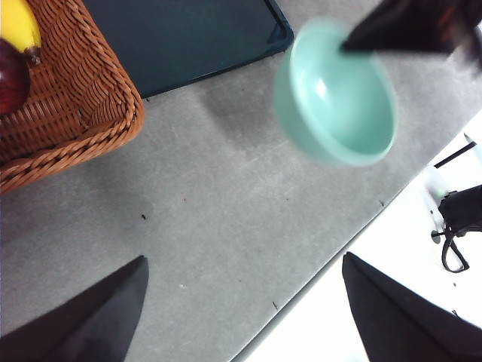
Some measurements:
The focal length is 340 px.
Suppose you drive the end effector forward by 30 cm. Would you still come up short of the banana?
No.
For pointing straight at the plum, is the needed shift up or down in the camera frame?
In the wrist camera image, pointing straight at the plum requires the gripper to move up.
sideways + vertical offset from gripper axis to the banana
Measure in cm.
The planar move that aligns the end effector with the banana is 17.9 cm to the left and 9.4 cm up.
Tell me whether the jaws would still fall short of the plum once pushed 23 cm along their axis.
No.
